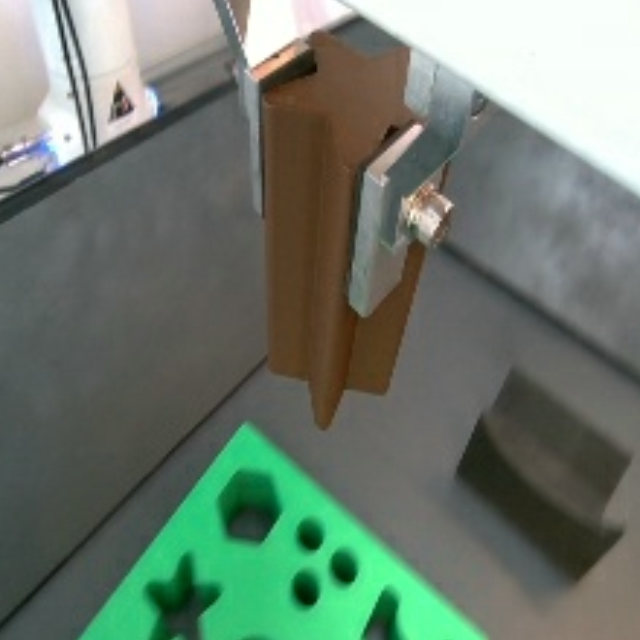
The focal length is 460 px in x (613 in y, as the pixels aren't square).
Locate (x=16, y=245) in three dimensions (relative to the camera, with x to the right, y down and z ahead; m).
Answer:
(-0.252, -0.046, 0.362)

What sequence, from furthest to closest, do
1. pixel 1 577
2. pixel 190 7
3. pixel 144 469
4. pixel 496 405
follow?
pixel 190 7, pixel 496 405, pixel 144 469, pixel 1 577

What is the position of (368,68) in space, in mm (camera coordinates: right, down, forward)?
(14, -57, 140)

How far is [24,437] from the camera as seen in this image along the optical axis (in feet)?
1.176

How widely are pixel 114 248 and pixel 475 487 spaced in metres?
0.381

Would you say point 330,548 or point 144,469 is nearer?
point 330,548

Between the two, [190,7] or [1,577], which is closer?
[1,577]

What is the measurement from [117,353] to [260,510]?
170 millimetres

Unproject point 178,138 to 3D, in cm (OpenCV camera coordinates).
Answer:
(-14.3, -13.8, 45.5)

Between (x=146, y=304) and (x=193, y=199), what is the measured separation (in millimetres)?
95

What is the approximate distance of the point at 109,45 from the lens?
0.528 meters

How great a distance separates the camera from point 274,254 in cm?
15.2

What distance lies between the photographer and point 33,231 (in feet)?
1.216

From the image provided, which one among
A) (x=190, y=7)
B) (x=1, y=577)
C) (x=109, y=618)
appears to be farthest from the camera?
(x=190, y=7)

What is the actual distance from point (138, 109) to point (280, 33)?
53.1cm

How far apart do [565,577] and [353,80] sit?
408 mm

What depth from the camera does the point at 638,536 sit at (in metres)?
0.434

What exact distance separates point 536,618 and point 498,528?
0.062 meters

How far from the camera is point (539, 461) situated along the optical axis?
0.462m

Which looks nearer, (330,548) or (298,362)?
(298,362)

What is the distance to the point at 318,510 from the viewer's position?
0.369m

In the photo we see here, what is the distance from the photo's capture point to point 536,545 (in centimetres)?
41.9

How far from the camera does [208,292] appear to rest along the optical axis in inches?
18.32
